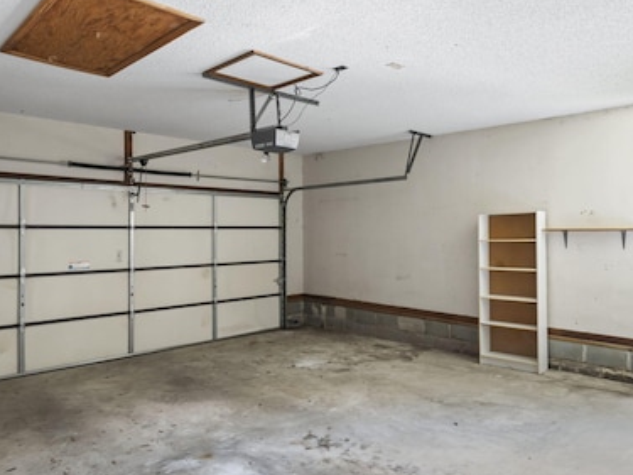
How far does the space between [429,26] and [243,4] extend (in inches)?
41.5

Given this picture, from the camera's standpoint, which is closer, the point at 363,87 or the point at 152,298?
the point at 363,87

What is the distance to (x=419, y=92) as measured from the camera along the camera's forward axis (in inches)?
163

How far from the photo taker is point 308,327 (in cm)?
749

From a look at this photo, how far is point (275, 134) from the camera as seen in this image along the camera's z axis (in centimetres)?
369

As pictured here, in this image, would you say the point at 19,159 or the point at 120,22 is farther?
the point at 19,159

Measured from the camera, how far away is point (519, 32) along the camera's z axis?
288 centimetres

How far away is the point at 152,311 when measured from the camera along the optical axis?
6081 mm

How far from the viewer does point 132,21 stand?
2755 millimetres

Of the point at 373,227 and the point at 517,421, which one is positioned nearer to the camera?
the point at 517,421

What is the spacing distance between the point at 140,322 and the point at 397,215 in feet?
11.2

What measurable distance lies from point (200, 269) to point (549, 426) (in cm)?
442

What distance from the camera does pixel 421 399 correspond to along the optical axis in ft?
13.8

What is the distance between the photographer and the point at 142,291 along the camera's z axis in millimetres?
5996

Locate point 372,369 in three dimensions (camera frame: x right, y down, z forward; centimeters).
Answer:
(59, 136, 517)

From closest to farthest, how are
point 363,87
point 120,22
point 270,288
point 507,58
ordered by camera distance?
1. point 120,22
2. point 507,58
3. point 363,87
4. point 270,288

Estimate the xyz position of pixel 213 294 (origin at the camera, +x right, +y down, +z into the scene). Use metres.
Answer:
(-1.34, 0.75, 6.61)

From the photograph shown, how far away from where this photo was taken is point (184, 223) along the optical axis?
6339 mm

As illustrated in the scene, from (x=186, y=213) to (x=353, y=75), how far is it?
3393 mm

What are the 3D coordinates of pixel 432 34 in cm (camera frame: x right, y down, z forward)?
(70, -121, 292)

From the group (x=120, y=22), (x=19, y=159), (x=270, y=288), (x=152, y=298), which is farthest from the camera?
(x=270, y=288)

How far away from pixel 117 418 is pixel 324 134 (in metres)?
3.67

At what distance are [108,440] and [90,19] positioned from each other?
8.80ft
